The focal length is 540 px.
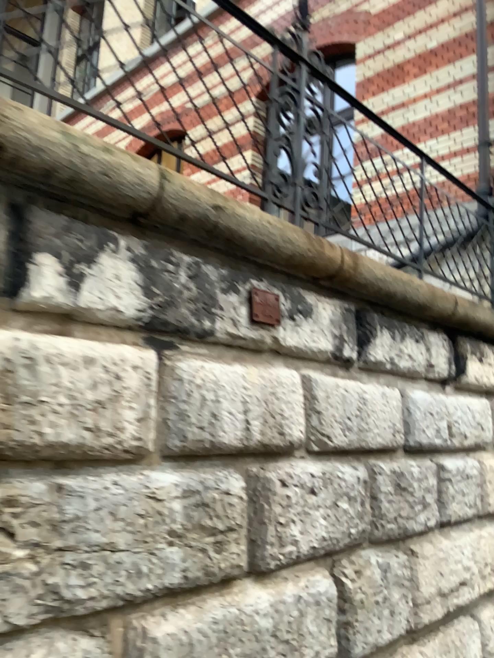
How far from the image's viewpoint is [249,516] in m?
2.19

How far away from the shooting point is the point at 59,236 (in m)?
1.74

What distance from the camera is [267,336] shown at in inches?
94.7

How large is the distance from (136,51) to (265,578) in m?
2.18

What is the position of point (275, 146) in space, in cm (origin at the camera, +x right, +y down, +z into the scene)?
(15, -89, 275)

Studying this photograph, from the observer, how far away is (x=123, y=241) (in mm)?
1923

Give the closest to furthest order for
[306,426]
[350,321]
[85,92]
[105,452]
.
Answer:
[105,452], [85,92], [306,426], [350,321]

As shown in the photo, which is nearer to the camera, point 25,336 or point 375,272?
point 25,336

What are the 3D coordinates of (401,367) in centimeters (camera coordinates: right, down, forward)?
(94, 28, 330)

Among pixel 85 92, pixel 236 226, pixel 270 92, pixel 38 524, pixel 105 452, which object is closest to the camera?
pixel 38 524

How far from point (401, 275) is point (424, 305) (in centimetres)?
28

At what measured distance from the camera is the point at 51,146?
5.33 ft

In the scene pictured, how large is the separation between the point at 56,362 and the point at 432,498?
246 cm

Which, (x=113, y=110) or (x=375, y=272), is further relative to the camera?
(x=375, y=272)

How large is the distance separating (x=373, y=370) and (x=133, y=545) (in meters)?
1.80

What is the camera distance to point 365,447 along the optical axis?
2.84 m

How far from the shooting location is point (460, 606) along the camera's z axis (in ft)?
11.0

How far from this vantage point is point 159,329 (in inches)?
79.4

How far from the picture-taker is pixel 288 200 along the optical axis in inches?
109

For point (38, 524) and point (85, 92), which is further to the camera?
point (85, 92)

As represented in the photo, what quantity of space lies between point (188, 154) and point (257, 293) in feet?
2.18

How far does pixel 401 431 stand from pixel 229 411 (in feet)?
4.67

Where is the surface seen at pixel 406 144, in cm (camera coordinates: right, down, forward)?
(107, -119, 364)
